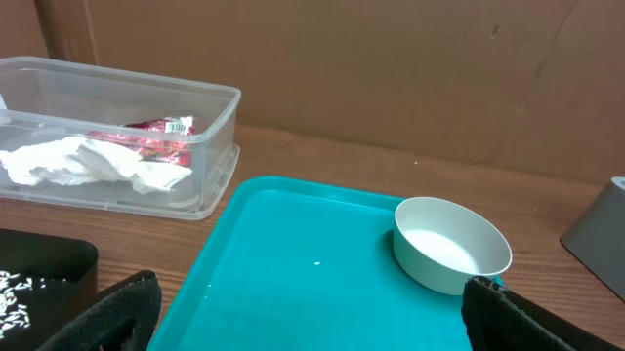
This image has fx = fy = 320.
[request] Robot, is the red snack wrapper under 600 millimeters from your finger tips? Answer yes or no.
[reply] Yes
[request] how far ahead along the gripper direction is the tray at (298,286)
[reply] 152 millimeters
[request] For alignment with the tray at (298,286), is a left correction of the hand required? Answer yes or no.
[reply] Yes
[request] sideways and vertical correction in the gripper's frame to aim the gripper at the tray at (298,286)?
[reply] 14 millimeters to the left, 152 millimeters down
